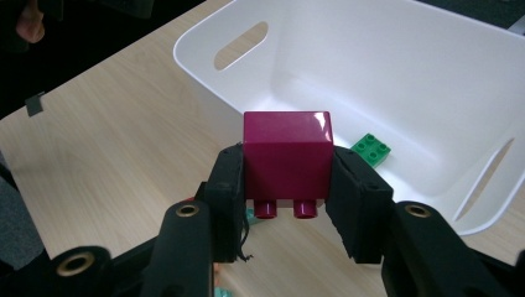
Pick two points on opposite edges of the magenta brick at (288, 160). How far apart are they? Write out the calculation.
Real span ≈ 3.1 cm
Endpoints: (288, 111), (288, 198)
Span in pixels = 198 − 111 = 87 px
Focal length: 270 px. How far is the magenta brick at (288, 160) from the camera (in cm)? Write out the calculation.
Depth = focal length × real span ÷ span in pixels = 270 × 3.1 ÷ 87 = 9.6 cm
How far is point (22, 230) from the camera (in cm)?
103.1
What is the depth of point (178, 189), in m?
0.32
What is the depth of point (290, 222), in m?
0.29
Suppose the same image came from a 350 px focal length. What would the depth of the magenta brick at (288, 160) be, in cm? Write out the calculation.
Depth = focal length × real span ÷ span in pixels = 350 × 3.1 ÷ 87 = 12.5 cm
